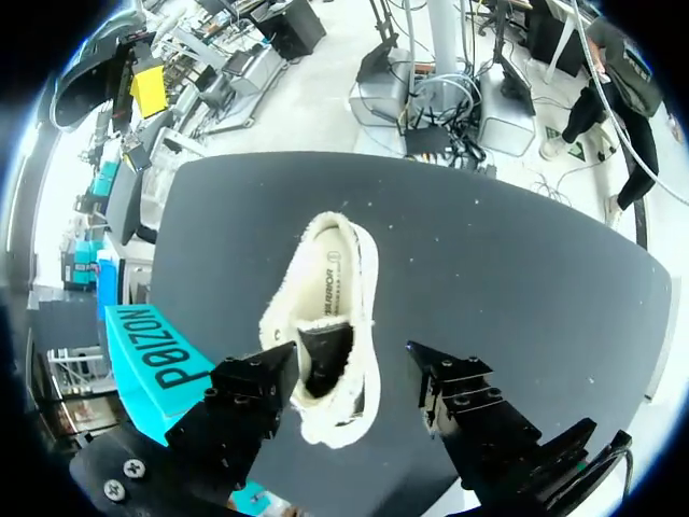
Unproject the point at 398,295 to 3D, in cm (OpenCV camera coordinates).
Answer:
(5.1, 3.3, 24.2)

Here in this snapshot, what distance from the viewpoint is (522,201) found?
203mm

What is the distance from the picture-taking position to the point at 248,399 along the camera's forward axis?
6.5cm

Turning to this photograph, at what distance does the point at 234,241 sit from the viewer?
0.328m

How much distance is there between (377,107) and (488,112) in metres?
0.461

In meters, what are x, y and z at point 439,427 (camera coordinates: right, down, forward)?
(0.033, 0.061, 0.066)

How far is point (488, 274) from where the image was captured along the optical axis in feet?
0.699

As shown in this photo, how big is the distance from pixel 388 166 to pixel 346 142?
0.990 metres

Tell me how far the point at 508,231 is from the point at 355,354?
0.206 meters

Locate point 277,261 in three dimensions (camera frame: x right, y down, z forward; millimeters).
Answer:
(-100, -6, 296)

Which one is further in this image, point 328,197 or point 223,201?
point 223,201

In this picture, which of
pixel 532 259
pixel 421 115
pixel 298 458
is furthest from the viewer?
pixel 421 115

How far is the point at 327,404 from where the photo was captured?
172mm

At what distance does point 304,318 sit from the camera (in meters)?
0.212

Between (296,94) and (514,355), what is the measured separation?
180.3cm

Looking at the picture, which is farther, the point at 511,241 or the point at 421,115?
the point at 421,115

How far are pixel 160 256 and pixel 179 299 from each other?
0.508ft

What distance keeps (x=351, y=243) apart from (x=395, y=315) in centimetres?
9.4

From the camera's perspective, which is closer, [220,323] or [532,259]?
[532,259]

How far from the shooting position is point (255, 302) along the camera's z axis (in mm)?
304

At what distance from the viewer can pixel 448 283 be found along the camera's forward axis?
0.226 meters

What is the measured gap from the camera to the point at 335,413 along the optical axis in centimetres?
17.7

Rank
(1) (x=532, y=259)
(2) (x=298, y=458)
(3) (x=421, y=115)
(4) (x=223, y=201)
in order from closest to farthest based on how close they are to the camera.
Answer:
(1) (x=532, y=259) → (2) (x=298, y=458) → (4) (x=223, y=201) → (3) (x=421, y=115)
